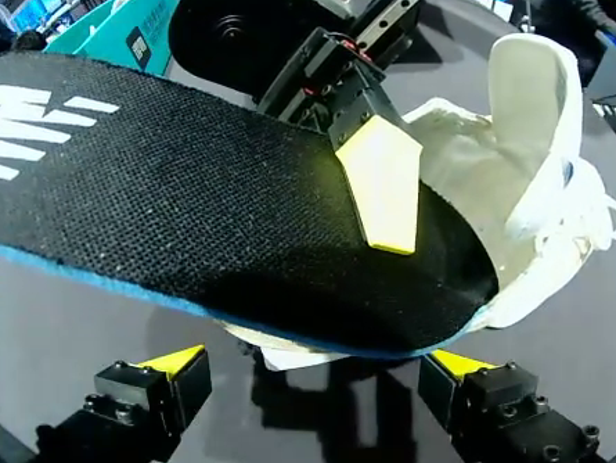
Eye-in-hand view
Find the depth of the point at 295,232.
2.7 inches.

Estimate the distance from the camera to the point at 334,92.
4.6 inches.

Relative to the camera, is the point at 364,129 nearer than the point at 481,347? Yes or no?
Yes.

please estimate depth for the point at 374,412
6.0 inches.

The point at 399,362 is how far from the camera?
6.4 inches.

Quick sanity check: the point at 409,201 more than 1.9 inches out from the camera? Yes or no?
Yes.

